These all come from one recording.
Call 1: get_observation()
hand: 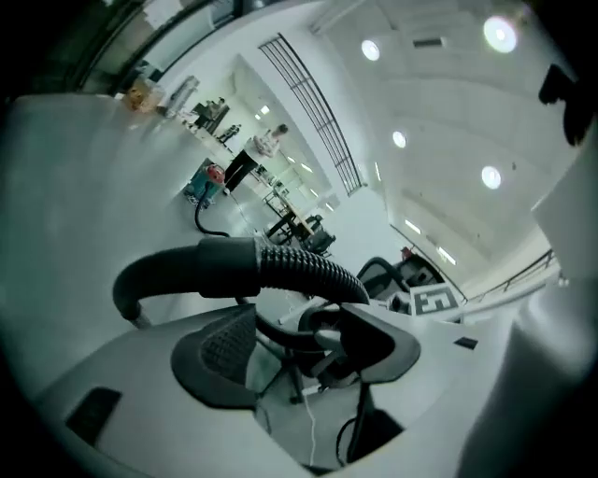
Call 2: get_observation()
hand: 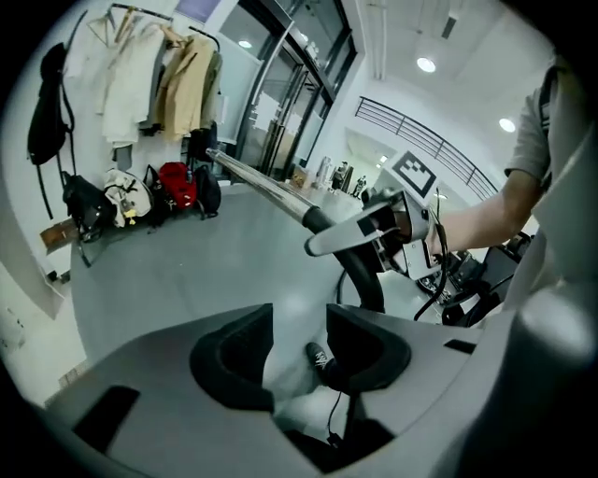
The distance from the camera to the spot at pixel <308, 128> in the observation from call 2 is 10.1 feet.
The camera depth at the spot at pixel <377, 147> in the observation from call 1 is 16.4 feet.
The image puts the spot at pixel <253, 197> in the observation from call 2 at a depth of 6.8 feet.
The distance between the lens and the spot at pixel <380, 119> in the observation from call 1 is 12.2 feet.
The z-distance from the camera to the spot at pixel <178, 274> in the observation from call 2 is 2.3 feet.
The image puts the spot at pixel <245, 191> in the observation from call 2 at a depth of 6.9 feet.
